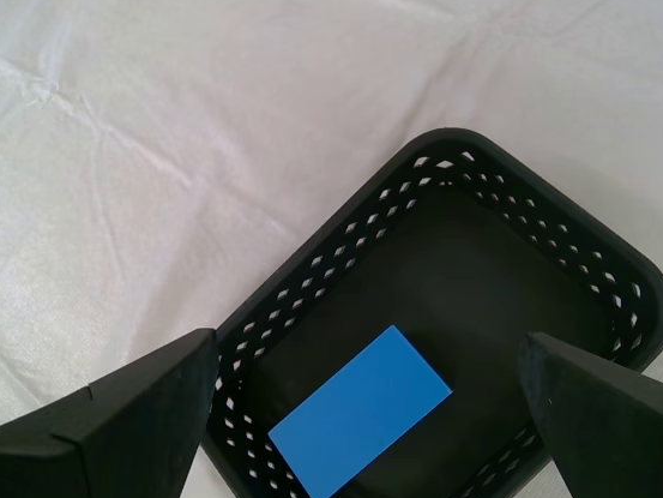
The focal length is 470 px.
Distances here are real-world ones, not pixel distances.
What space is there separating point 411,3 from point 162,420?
0.32 m

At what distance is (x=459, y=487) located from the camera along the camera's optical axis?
23.4cm

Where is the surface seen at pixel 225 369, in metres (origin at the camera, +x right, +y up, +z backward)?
(-0.057, -0.065, -0.249)

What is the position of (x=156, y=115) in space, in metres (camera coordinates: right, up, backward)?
(-0.134, 0.101, -0.354)

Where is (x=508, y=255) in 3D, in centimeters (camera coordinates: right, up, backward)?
(9.9, -0.4, -25.9)

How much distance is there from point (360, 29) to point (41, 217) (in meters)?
0.28

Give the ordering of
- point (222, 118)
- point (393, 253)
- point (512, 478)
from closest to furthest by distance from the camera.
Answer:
point (512, 478) < point (393, 253) < point (222, 118)

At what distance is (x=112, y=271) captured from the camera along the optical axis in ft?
1.07

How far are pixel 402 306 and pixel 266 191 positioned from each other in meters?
0.12

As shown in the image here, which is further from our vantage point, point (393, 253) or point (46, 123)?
point (46, 123)

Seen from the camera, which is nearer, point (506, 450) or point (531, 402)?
point (531, 402)

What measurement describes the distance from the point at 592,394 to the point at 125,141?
36.0cm

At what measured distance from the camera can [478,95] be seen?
0.29m

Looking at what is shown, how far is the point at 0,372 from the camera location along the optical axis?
328 mm

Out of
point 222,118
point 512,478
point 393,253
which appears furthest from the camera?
point 222,118

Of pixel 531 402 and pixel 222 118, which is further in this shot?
pixel 222 118

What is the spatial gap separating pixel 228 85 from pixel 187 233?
0.11 meters

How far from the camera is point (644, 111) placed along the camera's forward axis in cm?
25.8

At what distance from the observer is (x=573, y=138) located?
26.4cm

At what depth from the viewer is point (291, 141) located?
0.32 m

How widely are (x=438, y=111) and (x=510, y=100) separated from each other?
43 millimetres

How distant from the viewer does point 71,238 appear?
34.5 cm

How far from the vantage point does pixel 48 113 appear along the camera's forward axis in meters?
0.39
